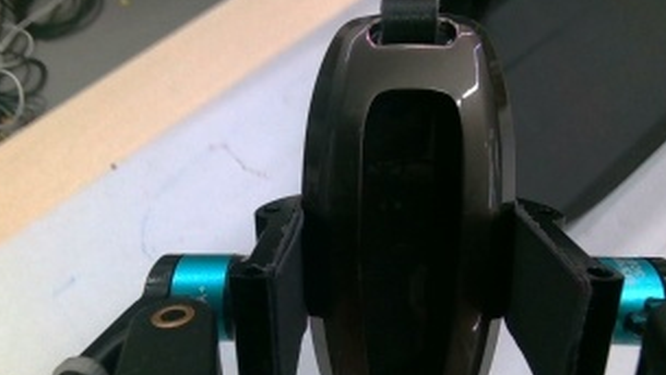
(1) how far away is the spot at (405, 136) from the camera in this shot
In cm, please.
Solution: Roughly 7.9 cm.
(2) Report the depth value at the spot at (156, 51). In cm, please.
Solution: About 34.8 cm from the camera.
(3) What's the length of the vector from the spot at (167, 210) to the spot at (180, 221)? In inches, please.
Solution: About 0.4 in apart.
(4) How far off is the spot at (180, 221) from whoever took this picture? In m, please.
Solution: Its depth is about 0.268 m.
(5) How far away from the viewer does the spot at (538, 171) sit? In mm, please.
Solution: It's about 262 mm away.
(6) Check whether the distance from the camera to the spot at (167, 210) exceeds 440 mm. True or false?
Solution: false
